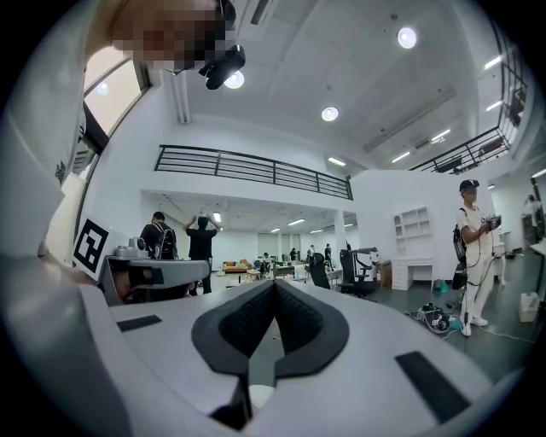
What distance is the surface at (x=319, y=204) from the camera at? 347 cm
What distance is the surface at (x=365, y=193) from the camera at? 361 cm
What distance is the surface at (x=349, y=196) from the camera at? 424 cm
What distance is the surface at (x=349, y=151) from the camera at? 492 cm
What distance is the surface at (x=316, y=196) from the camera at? 350 cm
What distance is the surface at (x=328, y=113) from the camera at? 295 cm
